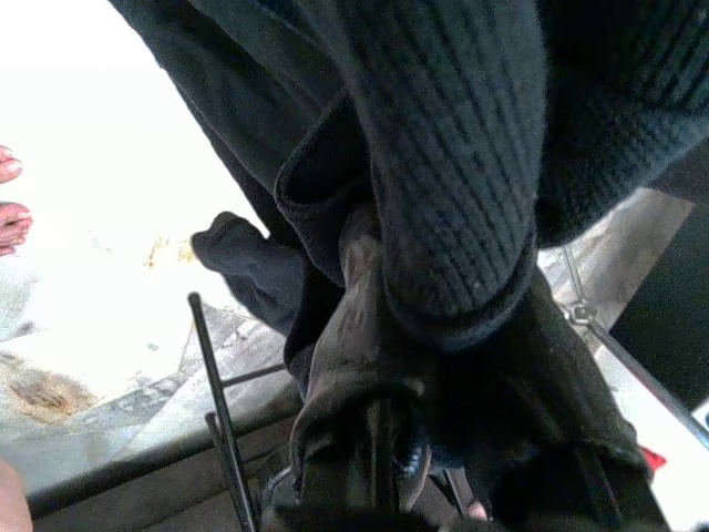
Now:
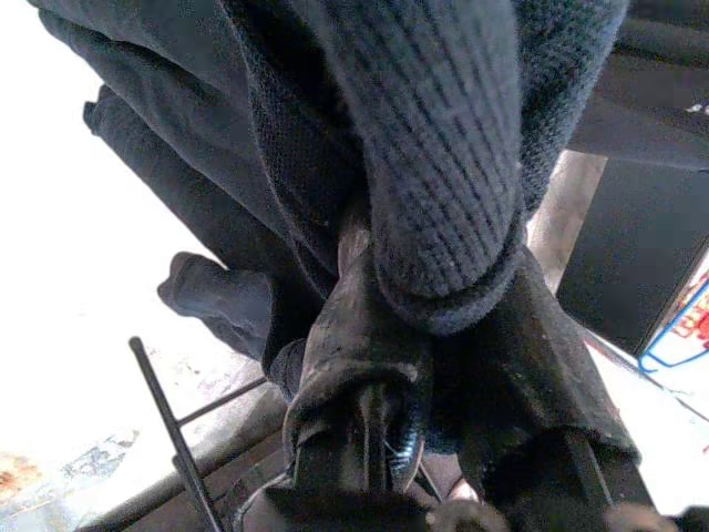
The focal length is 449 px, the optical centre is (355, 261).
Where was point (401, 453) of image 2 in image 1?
on the gripper
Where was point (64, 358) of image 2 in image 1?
[128, 303]
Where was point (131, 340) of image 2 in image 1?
[190, 296]
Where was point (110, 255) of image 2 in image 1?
[186, 213]
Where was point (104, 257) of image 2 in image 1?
[181, 214]
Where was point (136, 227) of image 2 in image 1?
[215, 191]
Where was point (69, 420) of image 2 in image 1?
[122, 361]
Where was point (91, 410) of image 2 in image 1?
[142, 356]
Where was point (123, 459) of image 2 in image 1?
[163, 406]
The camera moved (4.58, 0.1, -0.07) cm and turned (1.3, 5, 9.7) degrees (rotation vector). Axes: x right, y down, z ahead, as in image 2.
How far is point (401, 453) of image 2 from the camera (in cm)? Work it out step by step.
Same point in image 1: it moves with the camera, so can't triangulate
Estimated depth: about 5.9 cm
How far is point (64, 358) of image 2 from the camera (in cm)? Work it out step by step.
Same point in image 1: (128, 303)
Lens distortion: small
With the camera's turn undone = (128, 303) rotated by (-1.3, -5, -9.7) degrees = (88, 359)
Shift in x = 88 - 64 = 24 px
Pixels from centre = 88 - 355 = -267 px
Depth = (focal length * move right - pixels from centre * move ahead) / shift = (449 * 4.58 - (-267) * (-0.07)) / 24 = (2056.42 - 18.69) / 24 = 2037.73 / 24 = 84.9 cm
